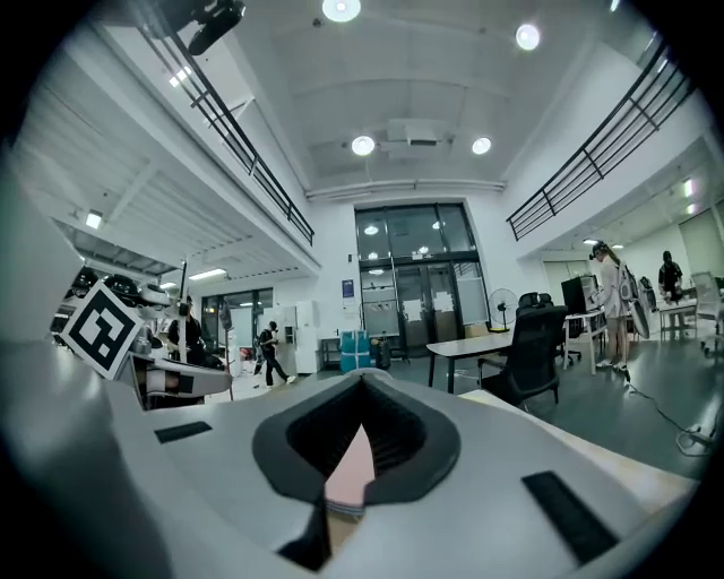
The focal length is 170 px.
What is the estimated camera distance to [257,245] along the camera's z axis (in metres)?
2.62

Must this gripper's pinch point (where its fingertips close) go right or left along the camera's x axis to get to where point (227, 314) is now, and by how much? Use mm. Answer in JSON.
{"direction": "left", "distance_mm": 1540}

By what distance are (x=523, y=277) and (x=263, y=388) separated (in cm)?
706.7

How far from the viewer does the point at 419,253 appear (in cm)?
452.8

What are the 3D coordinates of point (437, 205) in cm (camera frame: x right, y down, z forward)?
(231.6, -275.7, 487.8)

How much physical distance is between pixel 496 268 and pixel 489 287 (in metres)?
0.59

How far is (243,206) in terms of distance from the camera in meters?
1.74

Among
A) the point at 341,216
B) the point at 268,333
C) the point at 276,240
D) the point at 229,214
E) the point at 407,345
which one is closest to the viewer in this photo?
the point at 229,214

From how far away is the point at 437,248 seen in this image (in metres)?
4.60

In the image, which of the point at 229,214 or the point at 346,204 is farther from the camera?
the point at 346,204

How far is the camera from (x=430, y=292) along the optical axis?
432.4 centimetres

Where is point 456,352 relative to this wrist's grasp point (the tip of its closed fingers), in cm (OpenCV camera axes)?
(73.5, 42.6, 111.5)

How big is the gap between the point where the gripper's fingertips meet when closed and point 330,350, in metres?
4.12

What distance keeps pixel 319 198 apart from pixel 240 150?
9.358 feet

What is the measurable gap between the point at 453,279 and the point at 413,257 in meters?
1.24

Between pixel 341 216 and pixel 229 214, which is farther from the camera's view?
pixel 341 216

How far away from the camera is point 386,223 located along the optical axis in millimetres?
4870

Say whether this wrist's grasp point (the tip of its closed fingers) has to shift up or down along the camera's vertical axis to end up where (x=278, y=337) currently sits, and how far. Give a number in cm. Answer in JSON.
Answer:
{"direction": "down", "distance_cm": 102.8}

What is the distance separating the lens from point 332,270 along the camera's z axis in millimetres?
4370

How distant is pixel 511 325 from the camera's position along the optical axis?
3.31 metres

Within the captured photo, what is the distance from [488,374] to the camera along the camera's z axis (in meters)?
2.27

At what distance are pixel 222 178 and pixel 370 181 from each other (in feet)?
13.04

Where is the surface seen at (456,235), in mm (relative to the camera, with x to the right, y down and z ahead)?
(2763, -1684, 4656)

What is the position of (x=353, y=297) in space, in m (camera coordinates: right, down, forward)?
(-0.265, 0.153, 4.173)

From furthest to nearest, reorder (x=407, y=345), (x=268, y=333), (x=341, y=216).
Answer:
1. (x=341, y=216)
2. (x=407, y=345)
3. (x=268, y=333)

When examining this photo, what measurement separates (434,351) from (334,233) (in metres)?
4.11

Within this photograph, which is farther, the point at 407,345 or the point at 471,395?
the point at 407,345
